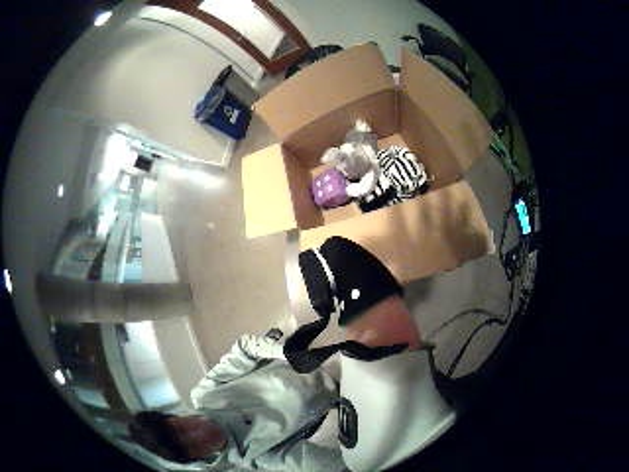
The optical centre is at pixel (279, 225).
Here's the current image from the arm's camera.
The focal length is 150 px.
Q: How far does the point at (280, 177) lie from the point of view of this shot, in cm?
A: Close to 29.2 centimetres.
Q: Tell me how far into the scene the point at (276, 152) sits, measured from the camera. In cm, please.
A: I'd say 30.4 centimetres.
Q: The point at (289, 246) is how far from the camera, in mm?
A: About 431 millimetres from the camera.
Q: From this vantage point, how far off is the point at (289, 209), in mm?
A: The point at (289, 209) sits about 276 millimetres away.
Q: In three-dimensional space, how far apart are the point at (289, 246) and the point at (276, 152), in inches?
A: The distance is about 10.0 inches.
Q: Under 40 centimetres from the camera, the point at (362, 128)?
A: yes
